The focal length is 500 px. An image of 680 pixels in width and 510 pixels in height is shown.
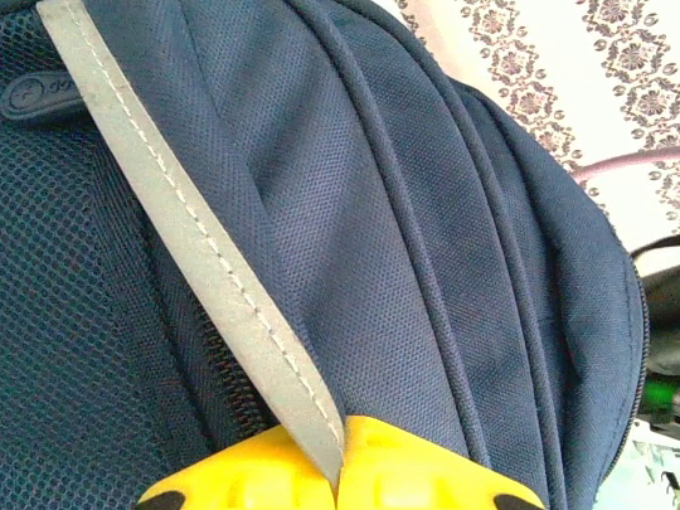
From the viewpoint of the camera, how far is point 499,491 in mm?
64

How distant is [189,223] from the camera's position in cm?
7.3

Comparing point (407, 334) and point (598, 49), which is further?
point (598, 49)

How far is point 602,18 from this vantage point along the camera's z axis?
57.8 centimetres

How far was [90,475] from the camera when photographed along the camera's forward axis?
0.084m

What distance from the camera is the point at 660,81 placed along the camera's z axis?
0.574 m

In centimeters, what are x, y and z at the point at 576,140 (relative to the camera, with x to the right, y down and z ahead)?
(31.7, -15.4, 66.6)

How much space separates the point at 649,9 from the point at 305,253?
0.635 m

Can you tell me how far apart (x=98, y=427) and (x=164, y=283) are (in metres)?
0.028

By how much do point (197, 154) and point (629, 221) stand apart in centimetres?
72.9

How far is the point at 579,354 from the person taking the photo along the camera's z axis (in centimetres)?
14.0

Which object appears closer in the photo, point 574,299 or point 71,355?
point 71,355

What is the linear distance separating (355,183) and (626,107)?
2.086 ft

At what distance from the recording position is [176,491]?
0.207ft

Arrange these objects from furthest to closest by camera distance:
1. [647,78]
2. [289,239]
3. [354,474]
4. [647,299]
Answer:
[647,78] → [647,299] → [289,239] → [354,474]

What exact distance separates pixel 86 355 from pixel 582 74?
685 millimetres

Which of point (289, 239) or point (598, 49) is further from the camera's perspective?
point (598, 49)

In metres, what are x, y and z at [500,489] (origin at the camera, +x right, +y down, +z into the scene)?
(0.021, 0.031, 0.065)

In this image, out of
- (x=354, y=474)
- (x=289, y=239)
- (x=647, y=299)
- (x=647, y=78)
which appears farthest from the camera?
(x=647, y=78)

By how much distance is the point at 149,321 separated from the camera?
85 millimetres

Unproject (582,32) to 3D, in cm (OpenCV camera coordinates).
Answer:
(29.3, -26.9, 59.8)

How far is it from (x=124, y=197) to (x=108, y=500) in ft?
0.173

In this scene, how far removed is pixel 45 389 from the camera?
0.086m
